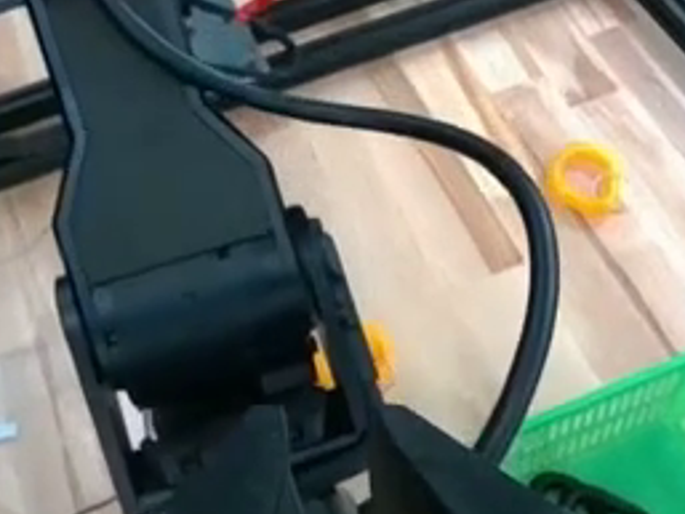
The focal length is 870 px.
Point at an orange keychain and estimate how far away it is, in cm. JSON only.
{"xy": [590, 161], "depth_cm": 56.8}
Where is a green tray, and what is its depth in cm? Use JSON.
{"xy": [673, 440], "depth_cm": 46.7}
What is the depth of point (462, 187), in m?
0.571
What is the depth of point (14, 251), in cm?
58.8
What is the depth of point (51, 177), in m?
0.617
